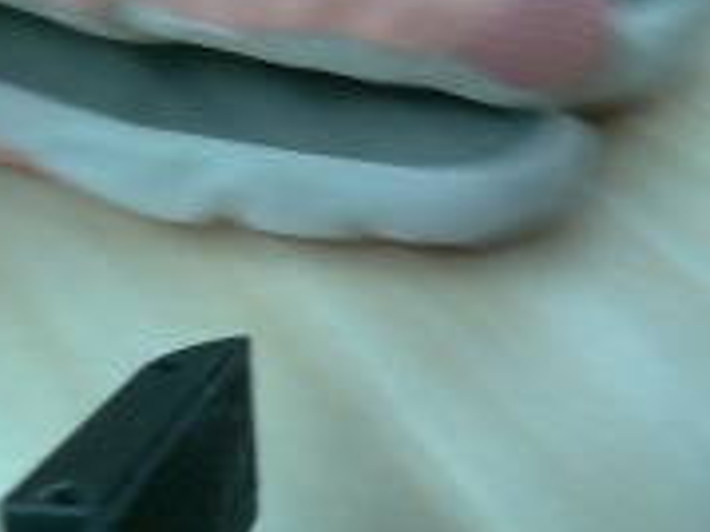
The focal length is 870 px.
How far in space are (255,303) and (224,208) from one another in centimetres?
1.8

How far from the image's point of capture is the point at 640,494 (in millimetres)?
116

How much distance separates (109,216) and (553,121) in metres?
0.08

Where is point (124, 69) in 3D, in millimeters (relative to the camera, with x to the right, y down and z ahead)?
(-39, -34, 159)

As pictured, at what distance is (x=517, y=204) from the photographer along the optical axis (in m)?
0.14

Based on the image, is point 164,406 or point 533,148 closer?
point 164,406

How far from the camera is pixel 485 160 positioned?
0.14 meters

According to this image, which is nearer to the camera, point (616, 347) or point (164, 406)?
point (164, 406)

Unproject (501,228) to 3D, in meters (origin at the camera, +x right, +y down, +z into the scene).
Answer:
(0.024, -0.006, 0.139)

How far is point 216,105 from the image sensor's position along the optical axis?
15.3cm

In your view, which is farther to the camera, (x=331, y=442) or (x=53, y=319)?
(x=53, y=319)

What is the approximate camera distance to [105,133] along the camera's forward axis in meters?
0.15

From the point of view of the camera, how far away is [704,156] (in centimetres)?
14.4

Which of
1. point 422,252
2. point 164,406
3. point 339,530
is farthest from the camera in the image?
point 422,252

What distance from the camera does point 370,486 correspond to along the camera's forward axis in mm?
124

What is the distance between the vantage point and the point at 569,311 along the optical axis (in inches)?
5.23

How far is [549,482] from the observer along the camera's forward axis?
119mm

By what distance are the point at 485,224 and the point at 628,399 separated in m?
0.04

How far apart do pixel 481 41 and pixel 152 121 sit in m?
0.06

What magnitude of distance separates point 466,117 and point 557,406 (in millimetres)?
50

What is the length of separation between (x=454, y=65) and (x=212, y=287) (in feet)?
0.18

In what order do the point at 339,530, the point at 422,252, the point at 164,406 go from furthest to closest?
the point at 422,252 > the point at 339,530 > the point at 164,406

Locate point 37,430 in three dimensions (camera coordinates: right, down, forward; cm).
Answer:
(-4.8, 2.6, 13.9)
